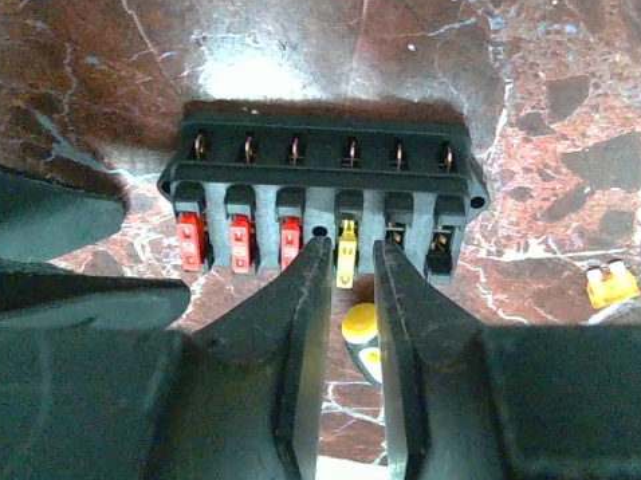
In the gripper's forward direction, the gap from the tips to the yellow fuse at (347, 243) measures 0.5 centimetres.
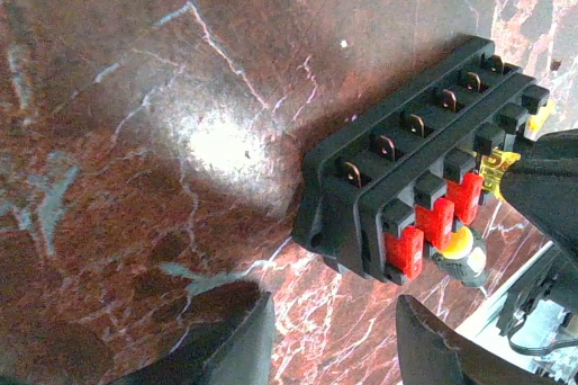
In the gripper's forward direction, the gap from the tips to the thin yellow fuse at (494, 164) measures 3.2 centimetres.
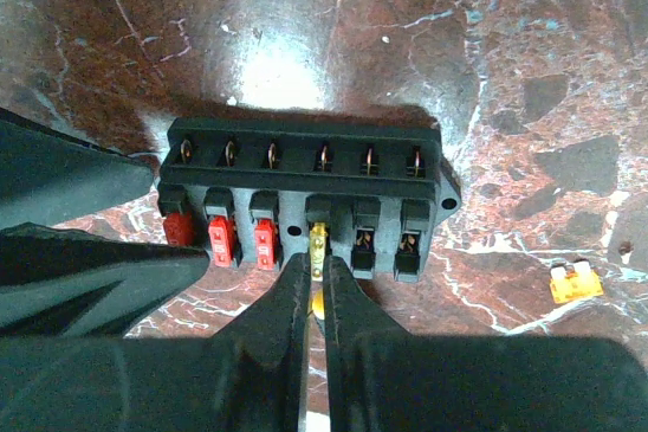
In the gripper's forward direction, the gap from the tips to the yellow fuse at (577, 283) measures 1.5 centimetres.
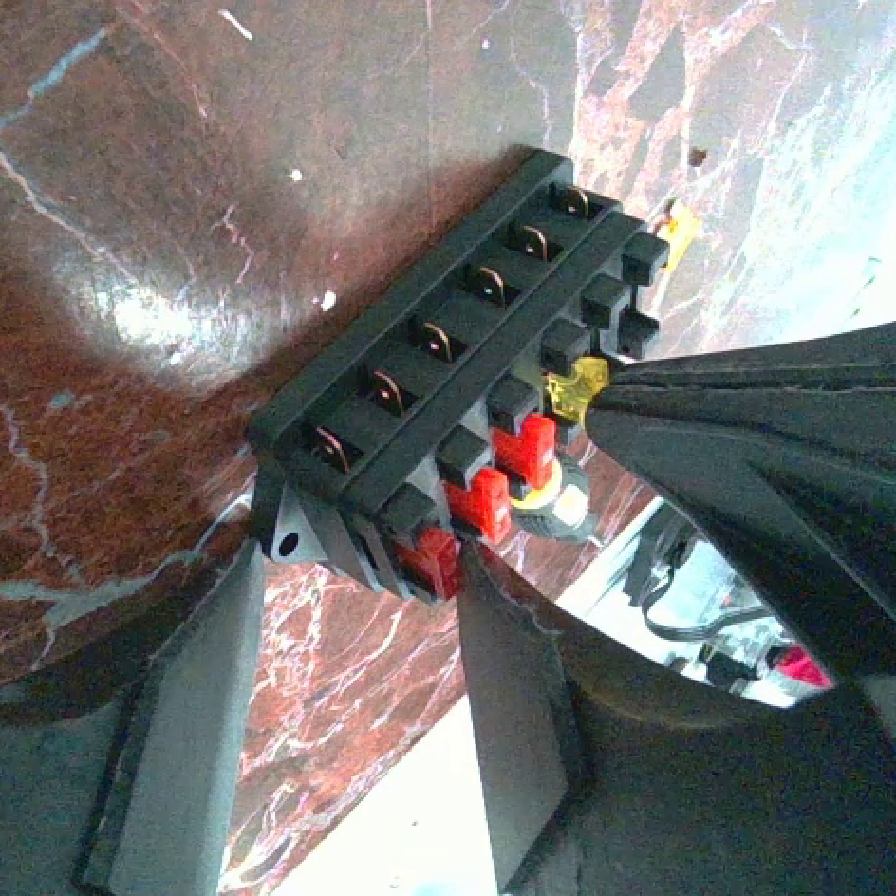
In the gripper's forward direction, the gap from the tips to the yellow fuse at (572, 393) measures 2.4 centimetres.
